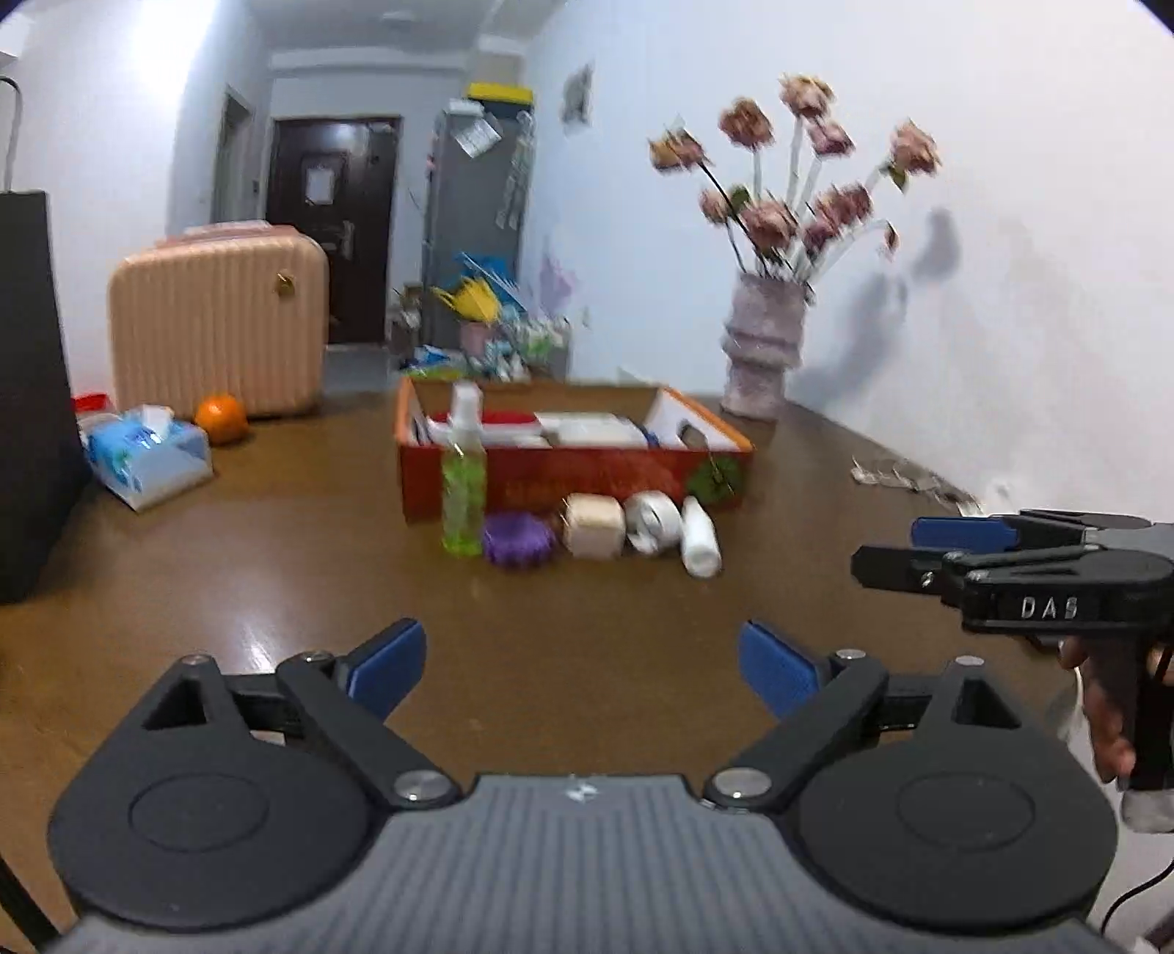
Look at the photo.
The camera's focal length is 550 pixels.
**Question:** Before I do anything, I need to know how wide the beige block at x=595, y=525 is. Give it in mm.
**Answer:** 47 mm.

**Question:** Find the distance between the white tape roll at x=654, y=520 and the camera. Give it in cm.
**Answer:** 42 cm.

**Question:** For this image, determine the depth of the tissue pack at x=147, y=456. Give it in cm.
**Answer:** 38 cm.

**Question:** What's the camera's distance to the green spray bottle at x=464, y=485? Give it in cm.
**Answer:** 38 cm.

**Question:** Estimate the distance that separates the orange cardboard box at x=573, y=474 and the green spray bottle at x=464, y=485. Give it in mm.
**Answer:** 106 mm.

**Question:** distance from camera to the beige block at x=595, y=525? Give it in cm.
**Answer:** 41 cm.

